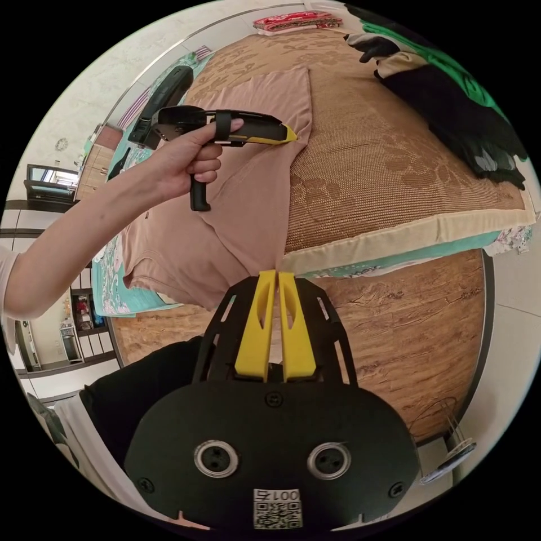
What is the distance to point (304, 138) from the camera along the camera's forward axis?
0.225 metres

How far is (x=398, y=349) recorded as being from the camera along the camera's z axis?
2.321 ft

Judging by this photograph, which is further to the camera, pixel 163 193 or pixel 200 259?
pixel 200 259

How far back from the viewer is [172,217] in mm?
320

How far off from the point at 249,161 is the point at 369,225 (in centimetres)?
23.9

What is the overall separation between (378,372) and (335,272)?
0.940 meters

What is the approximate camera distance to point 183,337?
127.8cm

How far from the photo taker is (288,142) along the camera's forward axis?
0.221 m

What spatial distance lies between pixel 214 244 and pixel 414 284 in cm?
101.4

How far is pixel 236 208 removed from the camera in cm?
25.0

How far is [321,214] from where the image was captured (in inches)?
8.29

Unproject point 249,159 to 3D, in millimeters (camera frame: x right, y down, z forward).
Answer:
(-44, -227, 255)

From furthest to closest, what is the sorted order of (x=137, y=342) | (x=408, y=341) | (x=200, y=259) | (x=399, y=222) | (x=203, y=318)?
(x=137, y=342)
(x=203, y=318)
(x=408, y=341)
(x=200, y=259)
(x=399, y=222)

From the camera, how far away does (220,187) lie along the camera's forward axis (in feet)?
0.890

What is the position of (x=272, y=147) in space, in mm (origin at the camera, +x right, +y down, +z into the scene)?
(-1, -237, 236)

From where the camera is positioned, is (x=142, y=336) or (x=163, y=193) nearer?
(x=163, y=193)

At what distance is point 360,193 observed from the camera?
191 mm

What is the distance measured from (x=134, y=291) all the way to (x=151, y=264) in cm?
15.5

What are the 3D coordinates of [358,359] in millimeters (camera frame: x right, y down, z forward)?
(512, 496, 798)

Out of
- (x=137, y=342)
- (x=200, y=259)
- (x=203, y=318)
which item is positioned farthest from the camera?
(x=137, y=342)

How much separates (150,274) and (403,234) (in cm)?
52.9

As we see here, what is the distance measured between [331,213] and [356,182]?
0.069m

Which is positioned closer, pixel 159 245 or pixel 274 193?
pixel 274 193
